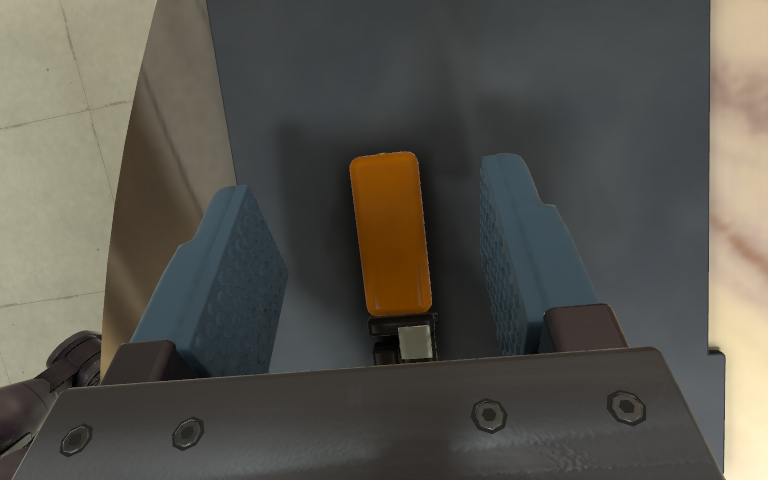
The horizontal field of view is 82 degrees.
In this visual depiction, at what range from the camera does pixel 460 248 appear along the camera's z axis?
0.165 metres

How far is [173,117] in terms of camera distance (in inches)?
6.71

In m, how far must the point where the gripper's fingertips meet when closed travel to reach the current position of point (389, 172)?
0.028

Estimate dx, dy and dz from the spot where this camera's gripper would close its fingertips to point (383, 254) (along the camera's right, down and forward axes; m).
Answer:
(0.003, 0.011, 0.026)

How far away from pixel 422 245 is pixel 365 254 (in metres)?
0.021

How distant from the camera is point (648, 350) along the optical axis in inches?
2.48

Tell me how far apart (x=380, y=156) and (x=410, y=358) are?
0.074m

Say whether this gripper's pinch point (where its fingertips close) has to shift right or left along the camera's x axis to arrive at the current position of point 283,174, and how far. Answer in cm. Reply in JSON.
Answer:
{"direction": "left", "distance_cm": 3.5}

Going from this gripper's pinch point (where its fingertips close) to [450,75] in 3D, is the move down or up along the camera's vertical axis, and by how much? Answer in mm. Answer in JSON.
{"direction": "up", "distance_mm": 52}

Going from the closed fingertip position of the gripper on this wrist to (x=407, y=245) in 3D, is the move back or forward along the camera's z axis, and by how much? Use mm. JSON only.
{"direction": "forward", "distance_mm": 24}

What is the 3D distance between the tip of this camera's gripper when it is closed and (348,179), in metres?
0.039

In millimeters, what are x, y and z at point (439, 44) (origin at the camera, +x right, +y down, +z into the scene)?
(19, -68, 153)

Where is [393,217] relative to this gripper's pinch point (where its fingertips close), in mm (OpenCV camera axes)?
(6, -2, 23)

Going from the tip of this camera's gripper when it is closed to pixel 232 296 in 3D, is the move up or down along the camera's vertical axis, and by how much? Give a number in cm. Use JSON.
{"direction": "down", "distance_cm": 1.9}

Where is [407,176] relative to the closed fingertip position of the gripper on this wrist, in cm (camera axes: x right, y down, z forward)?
(1.1, -1.6, 2.0)

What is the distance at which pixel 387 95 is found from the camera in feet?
0.518

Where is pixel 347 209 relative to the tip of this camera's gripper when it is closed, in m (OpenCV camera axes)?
(-0.011, -0.006, 0.035)

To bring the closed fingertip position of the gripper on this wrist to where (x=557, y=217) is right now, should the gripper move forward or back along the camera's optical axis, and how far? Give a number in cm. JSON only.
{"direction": "back", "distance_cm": 3.7}

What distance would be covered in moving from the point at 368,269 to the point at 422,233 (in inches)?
0.92

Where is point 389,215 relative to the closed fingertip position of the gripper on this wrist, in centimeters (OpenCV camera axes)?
(0.5, -0.3, 2.3)
